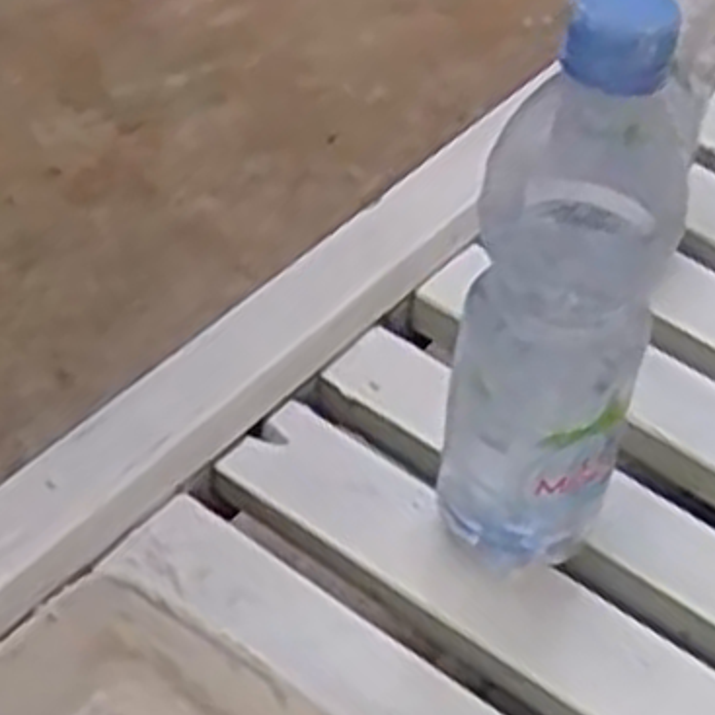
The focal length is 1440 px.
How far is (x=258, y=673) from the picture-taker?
490mm

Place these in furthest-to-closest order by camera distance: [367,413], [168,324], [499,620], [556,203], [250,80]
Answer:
[250,80] → [168,324] → [367,413] → [499,620] → [556,203]

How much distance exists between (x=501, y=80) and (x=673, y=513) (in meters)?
0.96

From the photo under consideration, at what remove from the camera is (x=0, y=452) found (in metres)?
1.15

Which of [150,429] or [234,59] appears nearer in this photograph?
[150,429]

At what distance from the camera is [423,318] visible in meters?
0.68

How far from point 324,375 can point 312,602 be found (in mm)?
118

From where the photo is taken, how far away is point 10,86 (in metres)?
1.41

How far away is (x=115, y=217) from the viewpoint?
1269 millimetres

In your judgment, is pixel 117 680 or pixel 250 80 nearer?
pixel 117 680

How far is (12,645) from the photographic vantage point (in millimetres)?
492

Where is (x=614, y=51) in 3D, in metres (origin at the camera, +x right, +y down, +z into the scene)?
(0.074, -0.088, 0.410)

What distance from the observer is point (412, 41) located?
1567 millimetres

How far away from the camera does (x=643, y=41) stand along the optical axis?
0.41m

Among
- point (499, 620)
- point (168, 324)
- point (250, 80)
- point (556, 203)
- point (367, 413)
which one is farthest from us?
point (250, 80)

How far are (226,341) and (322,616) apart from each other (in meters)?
0.12

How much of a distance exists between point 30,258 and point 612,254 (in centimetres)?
85.4

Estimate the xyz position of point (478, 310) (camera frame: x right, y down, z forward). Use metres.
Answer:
(0.042, -0.016, 0.502)

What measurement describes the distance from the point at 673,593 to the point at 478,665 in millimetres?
88

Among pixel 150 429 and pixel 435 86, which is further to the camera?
pixel 435 86

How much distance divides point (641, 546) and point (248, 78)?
38.62 inches

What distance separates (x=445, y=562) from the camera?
0.57 m

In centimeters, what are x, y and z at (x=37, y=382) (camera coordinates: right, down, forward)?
(-25.1, 2.0, 116.8)
